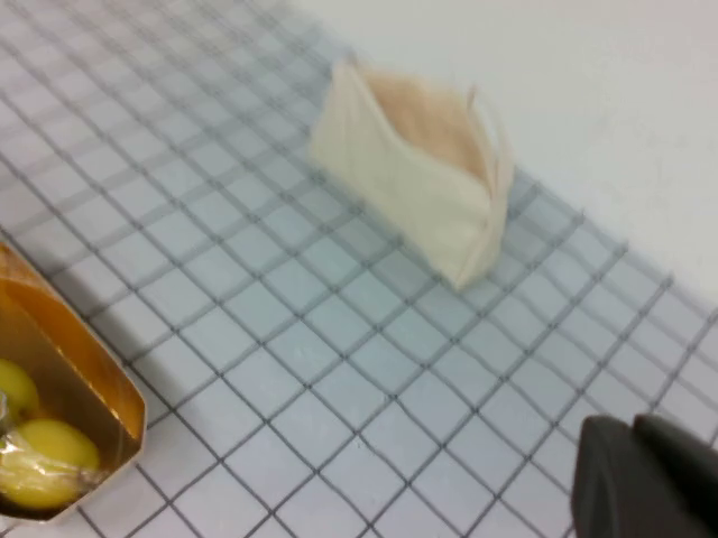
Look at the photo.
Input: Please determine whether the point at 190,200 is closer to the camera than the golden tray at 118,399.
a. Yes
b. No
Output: b
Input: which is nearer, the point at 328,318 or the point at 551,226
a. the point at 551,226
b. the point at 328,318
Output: b
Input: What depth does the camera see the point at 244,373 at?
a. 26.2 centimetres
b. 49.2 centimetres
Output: b
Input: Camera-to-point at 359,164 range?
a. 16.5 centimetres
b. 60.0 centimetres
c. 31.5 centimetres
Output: b
